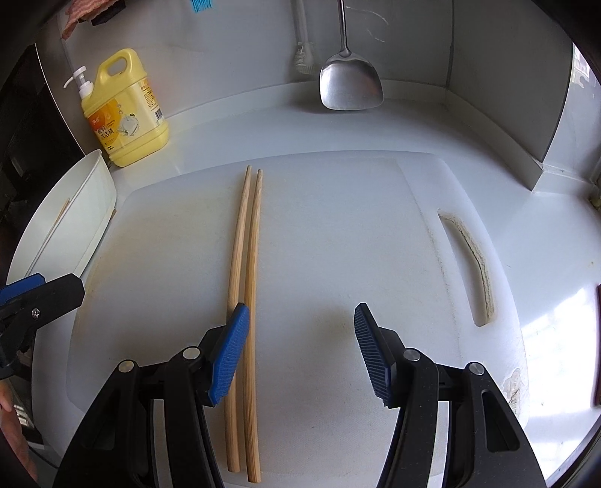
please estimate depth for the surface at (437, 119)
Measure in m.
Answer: 0.28
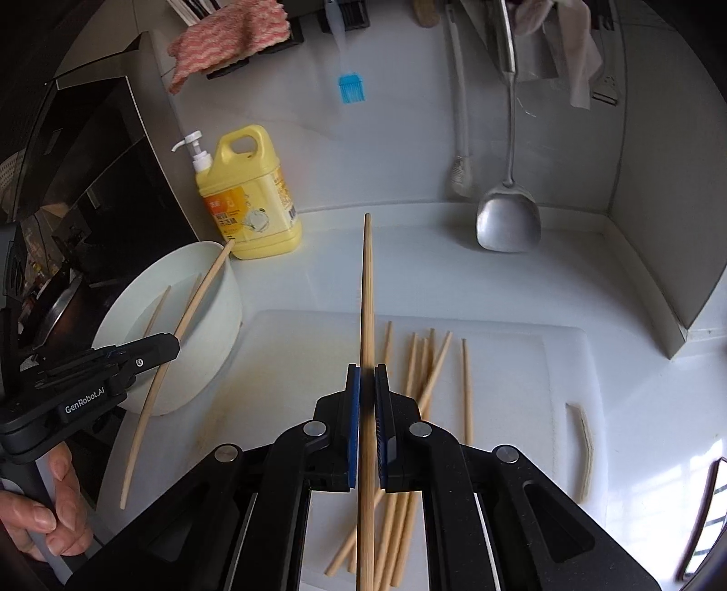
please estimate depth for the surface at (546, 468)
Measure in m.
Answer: 0.16
